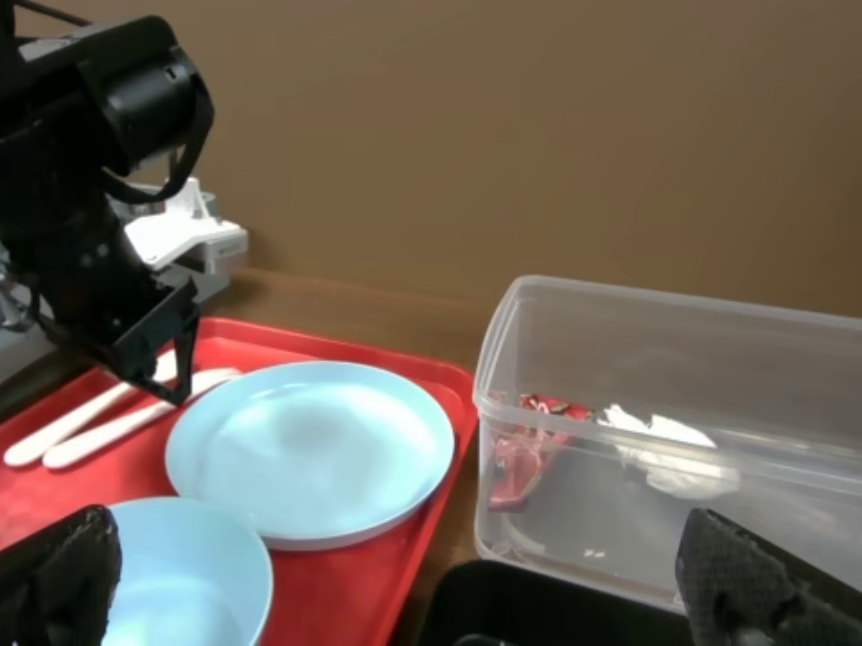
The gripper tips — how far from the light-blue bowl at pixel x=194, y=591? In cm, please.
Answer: 23.5 cm.
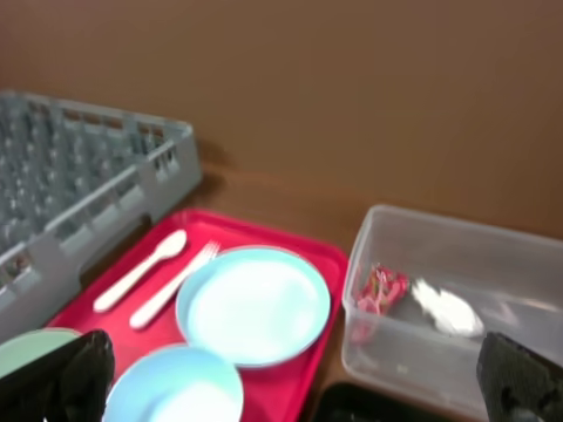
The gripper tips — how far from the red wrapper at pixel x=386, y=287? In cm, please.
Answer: 41.6 cm.
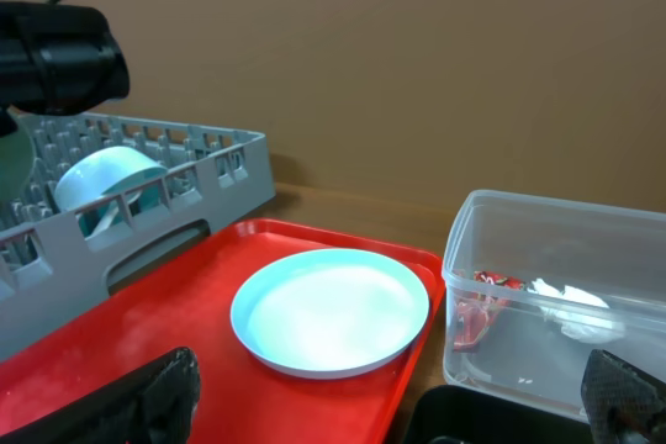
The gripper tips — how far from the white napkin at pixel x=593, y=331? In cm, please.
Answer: 21.1 cm.
